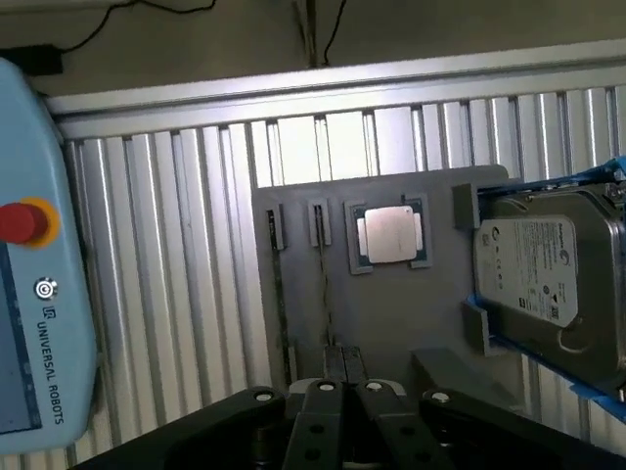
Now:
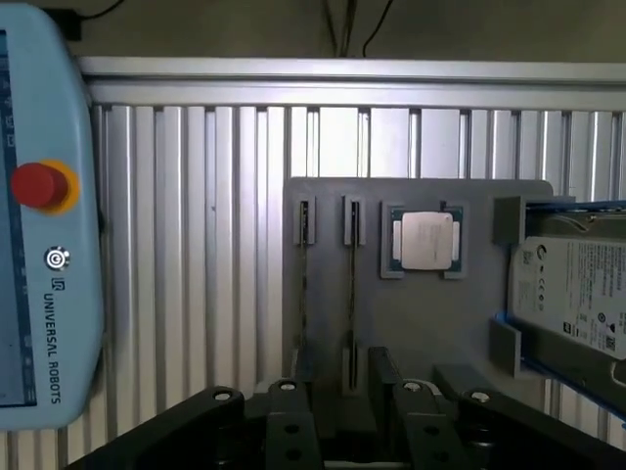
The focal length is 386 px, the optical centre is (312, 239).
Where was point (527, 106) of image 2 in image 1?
[474, 95]
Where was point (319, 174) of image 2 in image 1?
[284, 182]
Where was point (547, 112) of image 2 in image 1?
[494, 99]
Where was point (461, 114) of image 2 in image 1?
[412, 110]
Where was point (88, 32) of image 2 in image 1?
[68, 65]
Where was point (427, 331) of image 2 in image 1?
[403, 319]
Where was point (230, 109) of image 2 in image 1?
[194, 131]
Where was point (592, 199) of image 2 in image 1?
[546, 176]
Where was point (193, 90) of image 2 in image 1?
[157, 117]
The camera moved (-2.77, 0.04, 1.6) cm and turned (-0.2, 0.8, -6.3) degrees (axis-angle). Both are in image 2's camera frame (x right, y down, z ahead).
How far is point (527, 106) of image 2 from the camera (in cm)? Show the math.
Match in image 1: (474, 95)
Lens distortion: small
Without the rotation = (474, 95) rotated by (0.2, -0.8, 6.3) degrees = (483, 113)
Parallax in x = 483 − 527 = -44 px
Pixels from centre = 483 − 312 = 171 px
Depth = (focal length × move right − pixels from centre × move ahead) / parallax = (386 × (-2.77) − 171 × 1.6) / (-44) = (-1069.22 − 273.6) / (-44) = -1342.82 / (-44) = 30.5 cm
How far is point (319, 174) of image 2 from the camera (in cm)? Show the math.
Match in image 1: (284, 182)
Lens distortion: small
Without the rotation = (284, 182) rotated by (0.2, -0.8, 6.3) degrees = (285, 178)
Parallax in x = 285 − 319 = -34 px
Pixels from centre = 285 − 312 = -27 px
Depth = (focal length × move right − pixels from centre × move ahead) / parallax = (386 × (-2.77) − (-27) × 1.6) / (-34) = (-1069.22 − (-43.2)) / (-34) = -1026.02 / (-34) = 30.2 cm
